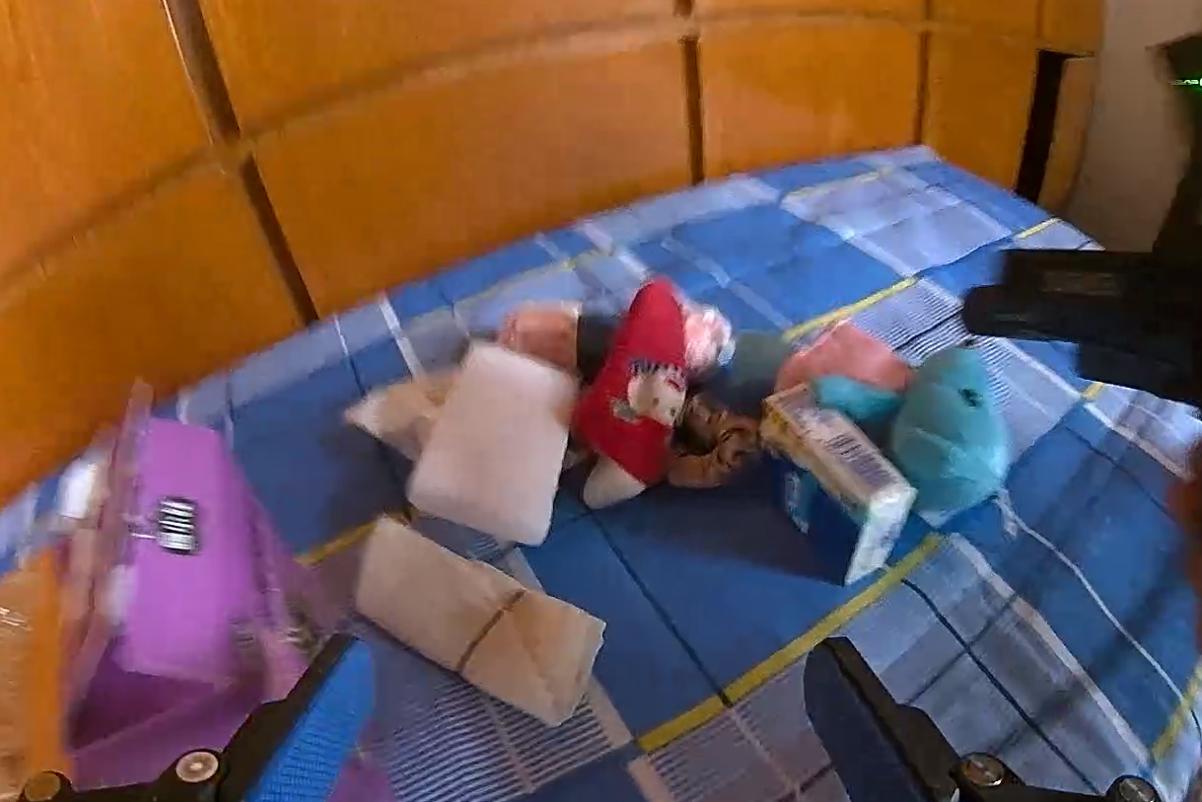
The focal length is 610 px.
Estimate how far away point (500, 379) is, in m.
0.277
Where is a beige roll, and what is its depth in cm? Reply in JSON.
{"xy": [485, 622], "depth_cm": 22.8}
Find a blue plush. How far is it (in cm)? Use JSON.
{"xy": [954, 425], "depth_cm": 21.1}
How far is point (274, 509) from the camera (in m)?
0.304
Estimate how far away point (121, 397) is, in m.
0.388
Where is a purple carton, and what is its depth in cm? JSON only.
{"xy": [189, 573], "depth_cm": 12.8}
